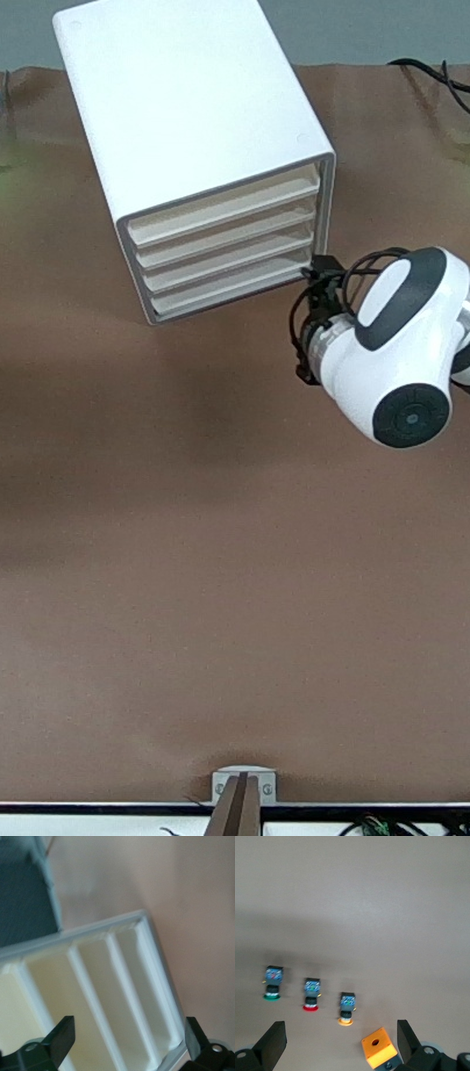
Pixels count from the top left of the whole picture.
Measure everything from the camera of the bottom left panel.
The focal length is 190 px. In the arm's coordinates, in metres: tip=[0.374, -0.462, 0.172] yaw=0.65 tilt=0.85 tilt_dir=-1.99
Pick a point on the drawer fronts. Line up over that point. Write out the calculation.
Drawer fronts: pixel (97, 983)
Going straight down, the gripper lands at: (220, 958)
Offset right in the image ~ -0.125 m
Offset up in the image ~ -0.036 m
Image right, in the arm's axes = (cos(yaw), sin(yaw)) = (cos(0.65), sin(0.65)) = (0.796, 0.605)
Image up, in the arm's axes = (-sin(yaw), cos(yaw)) = (-0.605, 0.796)
Move = offset right * image right + offset up * image up = -0.125 * (0.796, 0.605) + (-0.036) * (-0.605, 0.796) = (-0.078, -0.104) m
Target = tip + move = (0.374, -0.462) + (-0.078, -0.104) = (0.296, -0.566) m
Distance to move = sqrt((-0.078)**2 + (-0.104)**2) = 0.130 m
Lined up before the move (within 0.02 m)? 0.130 >= 0.02, so no
